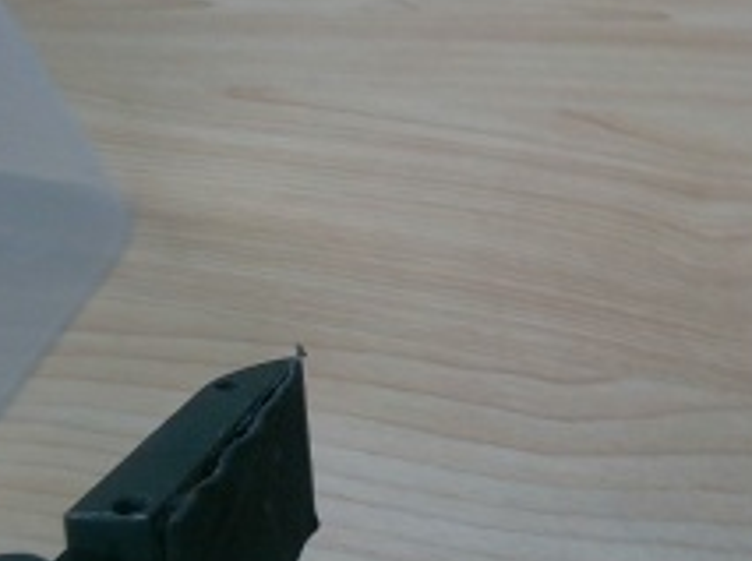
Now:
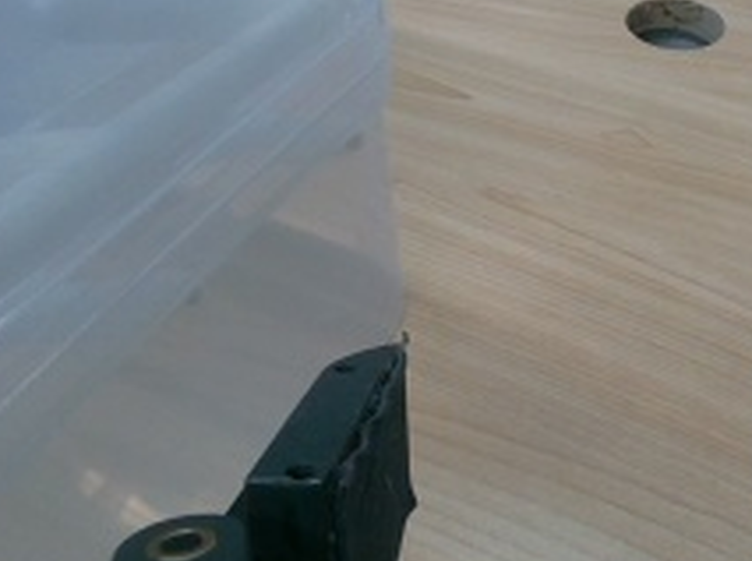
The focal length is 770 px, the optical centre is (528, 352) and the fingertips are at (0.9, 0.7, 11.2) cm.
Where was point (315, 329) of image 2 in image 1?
[15, 271]
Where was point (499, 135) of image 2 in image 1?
[239, 33]
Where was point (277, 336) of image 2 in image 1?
out of view
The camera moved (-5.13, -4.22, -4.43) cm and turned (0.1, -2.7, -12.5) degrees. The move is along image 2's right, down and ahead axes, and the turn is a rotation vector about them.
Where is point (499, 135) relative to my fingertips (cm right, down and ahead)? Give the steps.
Same point in image 1: (239, 33)
Lens distortion: small
With the camera's turn undone = (239, 33) rotated by (-0.1, 2.7, 12.5) degrees = (354, -11)
Shift in y = -11 − 135 = -146 px
Pixels from centre = -11 − 352 = -363 px
Depth = (focal length × move down − pixels from centre × move ahead) ÷ shift = (770 × (-4.22) − (-363) × (-4.43)) ÷ (-146) = (-3249.4 − 1608.09) ÷ (-146) = -4857.49 ÷ (-146) = 33.3 cm
Right of the camera = (x − centre x) × depth ÷ focal length = (499 − 528) × 33.3 ÷ 770 = -1.3 cm
Down from the camera = (y − centre y) × depth ÷ focal length = (135 − 352) × 33.3 ÷ 770 = -9.4 cm
From the fingertips = (right, down, depth) − fingertips = (-1.3, -9.4, 33.3) − (0.9, 0.7, 11.2) = (-2.2, -10.1, 22.1) cm
Would closing now pinch that exact spot? no
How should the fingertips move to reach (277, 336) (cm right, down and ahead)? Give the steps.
Same point in image 1: out of view, so can't triangulate
Estimated depth ≈ 23.5 cm
Right of the camera = (x − centre x) × depth ÷ focal length = (277 − 528) × 23.5 ÷ 770 = -7.7 cm
Down from the camera = (y − centre y) × depth ÷ focal length = (336 − 352) × 23.5 ÷ 770 = -0.5 cm
From the fingertips = (right, down, depth) − fingertips = (-7.7, -0.5, 23.5) − (0.9, 0.7, 11.2) = (-8.6, -1.2, 12.3) cm
Would closing now pinch that exact spot? no
